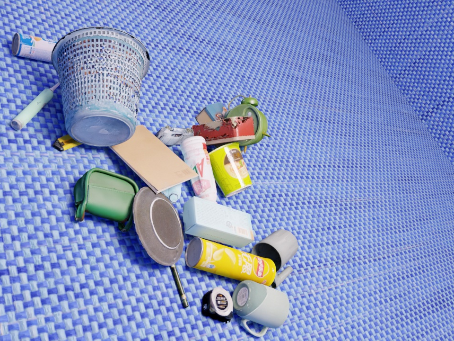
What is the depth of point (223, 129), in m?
1.137
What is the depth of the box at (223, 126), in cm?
128.8
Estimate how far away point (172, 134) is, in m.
1.139
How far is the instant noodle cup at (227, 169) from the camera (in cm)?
116.8
